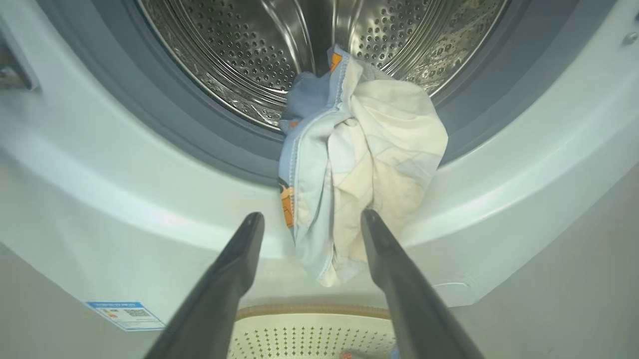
Operator: Can you measure the surface at (238, 45) to the blue label sticker @ (125, 315) (cm)? A rough figure will do.
Robot: 41 cm
Operator: Relative to the camera, is the surface at (496, 215) nearer than the blue label sticker @ (125, 315)?
Robot: yep
Operator: Camera-wise, the surface at (287, 62) or the surface at (335, 275), which is closer?
Robot: the surface at (335, 275)
Operator: Compute the norm of the vector from the surface at (335, 275) to the surface at (496, 215). Answer in cm. A rough figure will do.
Robot: 16 cm
